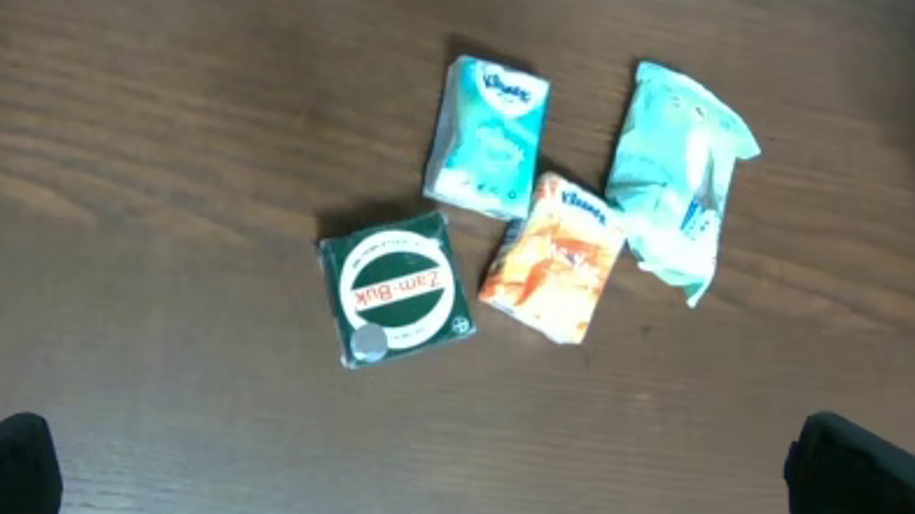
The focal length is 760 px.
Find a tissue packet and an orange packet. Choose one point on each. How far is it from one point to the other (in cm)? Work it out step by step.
Tissue packet: pixel (682, 141), depth ≈ 40.0 cm
Orange packet: pixel (559, 251), depth ≈ 37.6 cm
Difference across the image ≈ 9.0 cm
Depth difference = 40.0 - 37.6 = 2.4 cm
Total distance = √(difference across the image² + depth difference²) = √(9.0² + 2.4²) = 9.3 cm
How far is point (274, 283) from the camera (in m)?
0.374
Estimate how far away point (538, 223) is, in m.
0.381
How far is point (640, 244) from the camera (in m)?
0.384
